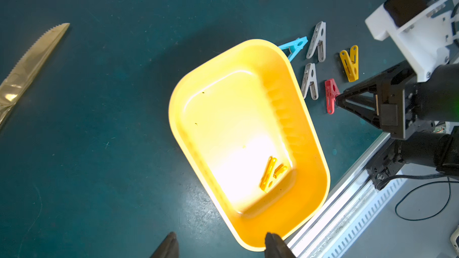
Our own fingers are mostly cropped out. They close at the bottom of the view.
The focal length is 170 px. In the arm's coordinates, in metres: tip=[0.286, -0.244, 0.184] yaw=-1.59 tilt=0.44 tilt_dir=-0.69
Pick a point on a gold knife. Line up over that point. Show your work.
Gold knife: pixel (24, 75)
Going straight down, the gripper lands at: (199, 182)
Gap right in the picture ≈ -0.186 m
Gap up in the picture ≈ 0.115 m
Picture right, in the arm's axes = (cos(yaw), sin(yaw)) = (cos(-1.59), sin(-1.59)) = (-0.019, -1.000)
Picture up, in the arm's axes = (-sin(yaw), cos(yaw)) = (1.000, -0.019)
Move = gap right × picture right + gap up × picture up = -0.186 × (-0.019, -1.000) + 0.115 × (1.000, -0.019) = (0.119, 0.184) m
Target = tip + move = (0.286, -0.244) + (0.119, 0.184) = (0.405, -0.060) m
Distance to move = √(0.119² + 0.184²) = 0.219 m
Lined up already (within 0.02 m)? 0.219 ≥ 0.02, so no
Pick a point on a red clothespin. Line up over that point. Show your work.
Red clothespin: pixel (330, 85)
Going straight down, the gripper lands at: (199, 182)
Gap right in the picture ≈ 0.242 m
Gap up in the picture ≈ 0.126 m
Picture right, in the arm's axes = (cos(yaw), sin(yaw)) = (cos(-1.59), sin(-1.59)) = (-0.019, -1.000)
Picture up, in the arm's axes = (-sin(yaw), cos(yaw)) = (1.000, -0.019)
Move = gap right × picture right + gap up × picture up = 0.242 × (-0.019, -1.000) + 0.126 × (1.000, -0.019) = (0.121, -0.244) m
Target = tip + move = (0.286, -0.244) + (0.121, -0.244) = (0.407, -0.488) m
Distance to move = √(0.121² + (-0.244)²) = 0.272 m
Lined up already (within 0.02 m)? 0.272 ≥ 0.02, so no
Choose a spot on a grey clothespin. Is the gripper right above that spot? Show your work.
Grey clothespin: pixel (318, 40)
Going straight down, the gripper lands at: (199, 182)
Gap right in the picture ≈ 0.208 m
Gap up in the picture ≈ 0.191 m
Picture right, in the arm's axes = (cos(yaw), sin(yaw)) = (cos(-1.59), sin(-1.59)) = (-0.019, -1.000)
Picture up, in the arm's axes = (-sin(yaw), cos(yaw)) = (1.000, -0.019)
Move = gap right × picture right + gap up × picture up = 0.208 × (-0.019, -1.000) + 0.191 × (1.000, -0.019) = (0.187, -0.212) m
Target = tip + move = (0.286, -0.244) + (0.187, -0.212) = (0.473, -0.456) m
Distance to move = √(0.187² + (-0.212)²) = 0.283 m
Lined up (within 0.02 m)? 0.283 ≥ 0.02, so no
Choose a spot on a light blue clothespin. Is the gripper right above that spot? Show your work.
Light blue clothespin: pixel (295, 45)
Going straight down, the gripper lands at: (199, 182)
Gap right in the picture ≈ 0.163 m
Gap up in the picture ≈ 0.178 m
Picture right, in the arm's axes = (cos(yaw), sin(yaw)) = (cos(-1.59), sin(-1.59)) = (-0.019, -1.000)
Picture up, in the arm's axes = (-sin(yaw), cos(yaw)) = (1.000, -0.019)
Move = gap right × picture right + gap up × picture up = 0.163 × (-0.019, -1.000) + 0.178 × (1.000, -0.019) = (0.175, -0.166) m
Target = tip + move = (0.286, -0.244) + (0.175, -0.166) = (0.461, -0.410) m
Distance to move = √(0.175² + (-0.166)²) = 0.241 m
Lined up (within 0.02 m)? 0.241 ≥ 0.02, so no
